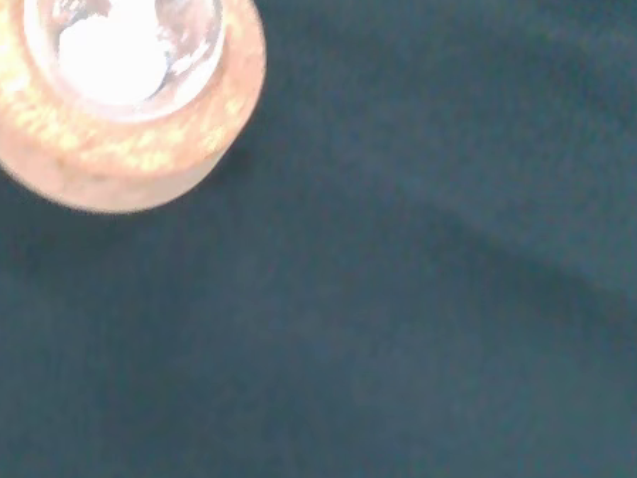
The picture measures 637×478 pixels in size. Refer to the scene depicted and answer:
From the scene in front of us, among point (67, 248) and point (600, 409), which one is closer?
point (67, 248)

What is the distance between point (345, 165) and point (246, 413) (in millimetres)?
85

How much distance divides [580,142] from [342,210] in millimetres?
100

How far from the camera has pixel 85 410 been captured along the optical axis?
8.66 inches

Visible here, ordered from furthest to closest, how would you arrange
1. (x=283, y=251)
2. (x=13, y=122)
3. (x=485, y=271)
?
(x=485, y=271) > (x=283, y=251) > (x=13, y=122)

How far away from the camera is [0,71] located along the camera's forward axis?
0.678 ft

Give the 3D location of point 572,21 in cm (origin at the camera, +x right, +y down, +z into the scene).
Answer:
(9.4, -8.0, 33.0)

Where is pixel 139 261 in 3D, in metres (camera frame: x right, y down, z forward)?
(-0.049, 0.006, 0.237)

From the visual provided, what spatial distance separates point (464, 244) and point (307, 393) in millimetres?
75

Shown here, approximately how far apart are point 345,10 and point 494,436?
0.145 meters

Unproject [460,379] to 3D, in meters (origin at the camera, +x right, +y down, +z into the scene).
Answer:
(0.043, 0.043, 0.267)

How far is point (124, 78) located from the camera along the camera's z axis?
0.215 metres

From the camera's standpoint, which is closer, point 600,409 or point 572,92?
point 600,409

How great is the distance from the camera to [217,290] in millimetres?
244

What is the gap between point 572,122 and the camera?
31.6cm

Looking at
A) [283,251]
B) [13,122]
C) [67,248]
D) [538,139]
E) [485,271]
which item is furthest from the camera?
[538,139]

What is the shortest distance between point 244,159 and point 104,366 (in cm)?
7.5

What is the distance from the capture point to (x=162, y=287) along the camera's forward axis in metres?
0.237

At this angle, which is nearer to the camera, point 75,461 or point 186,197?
point 75,461

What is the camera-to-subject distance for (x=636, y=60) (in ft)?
1.108

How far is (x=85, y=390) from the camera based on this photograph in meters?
0.221

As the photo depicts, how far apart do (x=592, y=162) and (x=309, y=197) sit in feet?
0.366

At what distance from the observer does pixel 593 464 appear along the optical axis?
0.277m
